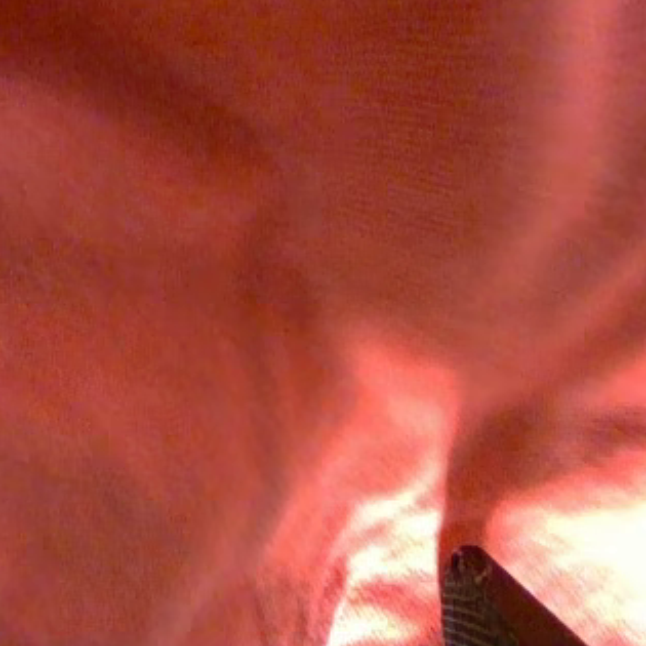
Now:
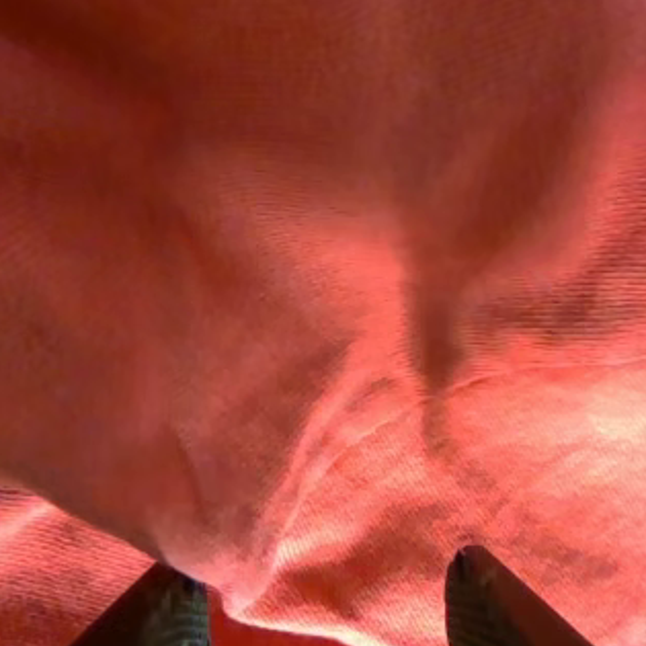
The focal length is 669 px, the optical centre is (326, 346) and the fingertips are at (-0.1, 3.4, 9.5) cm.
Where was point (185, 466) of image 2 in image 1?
[255, 601]
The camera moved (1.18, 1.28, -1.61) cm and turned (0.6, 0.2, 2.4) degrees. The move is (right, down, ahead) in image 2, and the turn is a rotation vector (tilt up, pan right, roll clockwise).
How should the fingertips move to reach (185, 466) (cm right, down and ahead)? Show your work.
In image 1: (255, 601)
Lens distortion: small
Corrected for the turn = (255, 601) rotated by (-0.6, -0.2, -2.4) degrees = (263, 612)
Parallax in y = 612 - 466 = 146 px
Pixels from centre = 612 - 346 = 266 px
Depth = (focal length × move down - pixels from centre × move ahead) / parallax = (669 × 1.28 - 266 × (-1.61)) / 146 = (856.32 - (-428.26)) / 146 = 1284.58 / 146 = 8.8 cm
Right of the camera = (x - centre x) × depth / focal length = (185 - 326) × 8.8 / 669 = -1.9 cm
Down from the camera = (y - centre y) × depth / focal length = (466 - 346) × 8.8 / 669 = 1.6 cm
From the fingertips = (right, down, depth) - fingertips = (-1.9, 1.6, 8.8) - (-0.1, 3.4, 9.5) = (-1.8, -1.8, -0.7) cm
Between the fingers? no
